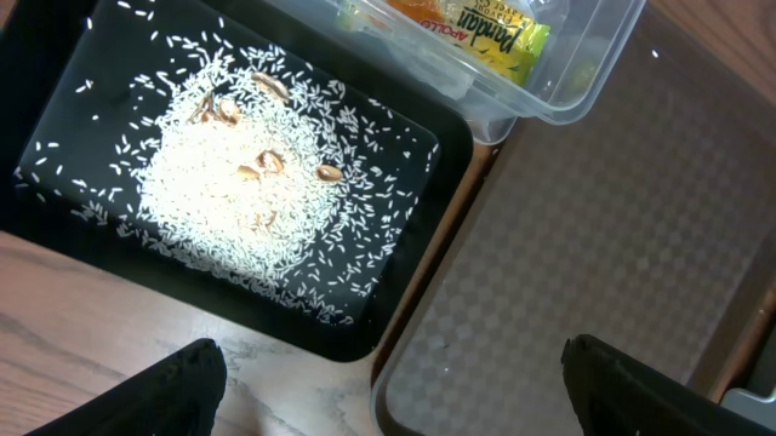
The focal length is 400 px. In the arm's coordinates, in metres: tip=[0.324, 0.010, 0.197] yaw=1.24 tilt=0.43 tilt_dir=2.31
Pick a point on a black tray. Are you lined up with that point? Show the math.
Black tray: at (44, 29)
Where the gripper would land: (329, 242)
Gap right in the image ≈ -0.169 m
Gap up in the image ≈ 0.133 m
Image right, in the arm's axes = (cos(yaw), sin(yaw)) = (cos(1.24), sin(1.24)) = (0.325, 0.946)
Image up, in the arm's axes = (-sin(yaw), cos(yaw)) = (-0.946, 0.325)
Move = gap right · image right + gap up · image up = -0.169 · (0.325, 0.946) + 0.133 · (-0.946, 0.325) = (-0.181, -0.117) m
Target = tip + move = (0.324, 0.010) + (-0.181, -0.117) = (0.143, -0.107) m
Length of the move = √((-0.181)² + (-0.117)²) = 0.216 m
Lined up (within 0.02 m)? 0.216 ≥ 0.02, so no
